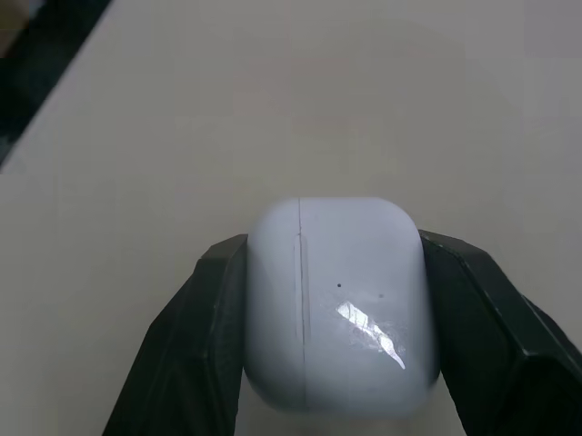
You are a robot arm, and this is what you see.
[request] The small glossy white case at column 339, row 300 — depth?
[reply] 7.6 centimetres
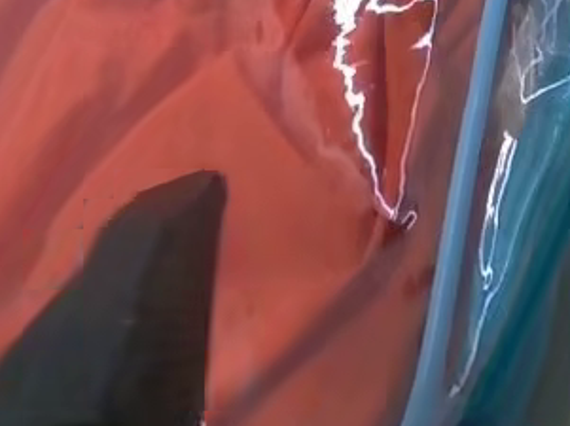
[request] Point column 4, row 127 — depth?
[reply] 17.2 centimetres
